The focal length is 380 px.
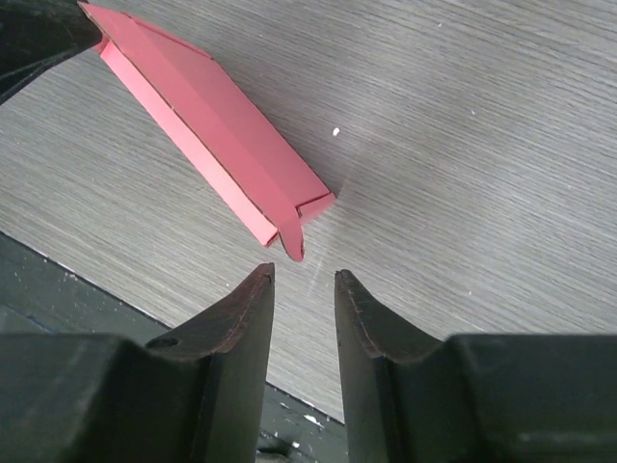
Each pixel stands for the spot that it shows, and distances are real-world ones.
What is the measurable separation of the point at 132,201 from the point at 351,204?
16.6 cm

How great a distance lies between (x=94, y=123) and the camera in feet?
0.915

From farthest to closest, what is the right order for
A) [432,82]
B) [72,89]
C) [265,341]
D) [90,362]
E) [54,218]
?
1. [54,218]
2. [72,89]
3. [432,82]
4. [265,341]
5. [90,362]

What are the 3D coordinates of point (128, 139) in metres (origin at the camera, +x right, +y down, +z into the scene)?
(-0.133, -0.067, 0.275)

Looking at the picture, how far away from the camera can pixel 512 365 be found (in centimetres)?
3.3

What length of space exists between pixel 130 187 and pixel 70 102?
77 millimetres

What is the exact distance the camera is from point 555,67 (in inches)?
8.09

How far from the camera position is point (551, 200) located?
0.718 feet

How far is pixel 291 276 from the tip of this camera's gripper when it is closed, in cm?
11.9

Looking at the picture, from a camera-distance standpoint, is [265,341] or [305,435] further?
[305,435]

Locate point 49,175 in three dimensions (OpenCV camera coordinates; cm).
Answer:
(-20.7, -4.5, 29.8)

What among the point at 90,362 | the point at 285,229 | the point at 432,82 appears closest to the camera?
the point at 90,362

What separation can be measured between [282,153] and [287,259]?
0.077 metres

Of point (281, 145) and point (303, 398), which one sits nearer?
point (281, 145)

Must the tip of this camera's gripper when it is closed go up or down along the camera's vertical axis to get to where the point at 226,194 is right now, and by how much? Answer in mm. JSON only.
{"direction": "up", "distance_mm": 35}

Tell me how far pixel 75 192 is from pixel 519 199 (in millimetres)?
318

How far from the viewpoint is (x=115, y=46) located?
0.166 meters

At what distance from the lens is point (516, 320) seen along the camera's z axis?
23.7 cm

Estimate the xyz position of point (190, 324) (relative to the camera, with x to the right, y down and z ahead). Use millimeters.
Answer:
(-28, 22, 89)

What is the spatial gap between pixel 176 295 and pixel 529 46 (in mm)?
284

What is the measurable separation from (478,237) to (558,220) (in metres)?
0.045

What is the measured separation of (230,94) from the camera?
0.741 feet

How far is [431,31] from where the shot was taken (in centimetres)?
21.6

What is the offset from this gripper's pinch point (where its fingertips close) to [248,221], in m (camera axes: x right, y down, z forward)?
(-0.026, -0.023, 0.029)

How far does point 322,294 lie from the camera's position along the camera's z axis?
0.866 ft

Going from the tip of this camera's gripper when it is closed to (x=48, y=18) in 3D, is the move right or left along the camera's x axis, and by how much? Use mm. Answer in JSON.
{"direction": "left", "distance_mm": 99}
